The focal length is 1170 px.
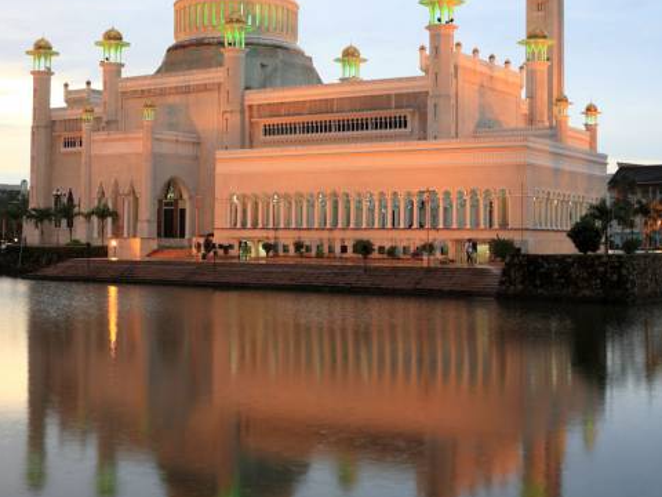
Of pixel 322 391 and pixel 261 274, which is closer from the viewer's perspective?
pixel 322 391

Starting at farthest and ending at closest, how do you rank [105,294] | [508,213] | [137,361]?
[508,213] > [105,294] > [137,361]

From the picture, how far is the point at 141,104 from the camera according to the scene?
63427 mm

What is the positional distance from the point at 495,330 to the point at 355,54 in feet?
142

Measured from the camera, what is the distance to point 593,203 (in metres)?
55.4

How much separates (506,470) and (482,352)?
10.4m

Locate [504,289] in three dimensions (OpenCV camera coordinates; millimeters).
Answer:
(5826, 1364, 39823)

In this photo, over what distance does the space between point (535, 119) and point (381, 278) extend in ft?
54.8

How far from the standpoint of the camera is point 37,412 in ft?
48.2

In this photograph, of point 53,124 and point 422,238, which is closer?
point 422,238

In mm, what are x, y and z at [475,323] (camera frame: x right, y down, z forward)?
(3533, 1842, 29001)

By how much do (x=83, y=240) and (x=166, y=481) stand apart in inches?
2032

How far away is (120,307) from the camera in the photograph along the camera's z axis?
33.6m

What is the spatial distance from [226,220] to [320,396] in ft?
138

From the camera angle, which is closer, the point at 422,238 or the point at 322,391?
the point at 322,391

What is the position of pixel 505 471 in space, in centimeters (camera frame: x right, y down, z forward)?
(173, 222, 1181)

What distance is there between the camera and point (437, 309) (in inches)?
1334

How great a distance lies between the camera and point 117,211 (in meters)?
60.4

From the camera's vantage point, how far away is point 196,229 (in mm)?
61013

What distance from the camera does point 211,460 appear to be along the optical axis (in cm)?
1196

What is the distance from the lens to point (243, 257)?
52.7 metres

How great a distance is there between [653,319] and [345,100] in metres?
27.8

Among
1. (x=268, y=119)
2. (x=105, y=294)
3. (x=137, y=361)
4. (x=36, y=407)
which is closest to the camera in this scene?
(x=36, y=407)
